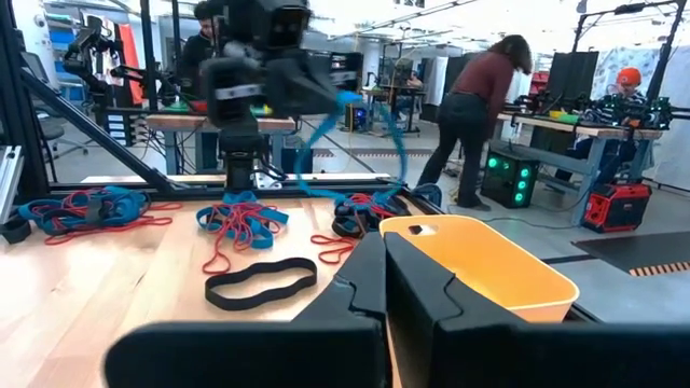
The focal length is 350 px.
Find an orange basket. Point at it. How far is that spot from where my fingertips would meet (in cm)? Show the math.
Where the fingertips would meet: at (377, 252), depth ≈ 10.9 cm
Orange basket: at (487, 260), depth ≈ 44.7 cm
Ahead = object depth − fingertip depth = 44.7 − 10.9 = 33.8 cm
Right of the fingertips ≈ 17.4 cm
Down from the fingertips ≈ 6.8 cm
Distance = √(ahead² + right² + down²) = √(33.8² + 17.4² + 6.8²) = 38.6 cm
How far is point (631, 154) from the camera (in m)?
2.946
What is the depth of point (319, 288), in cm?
43.9
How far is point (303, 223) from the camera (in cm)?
63.0
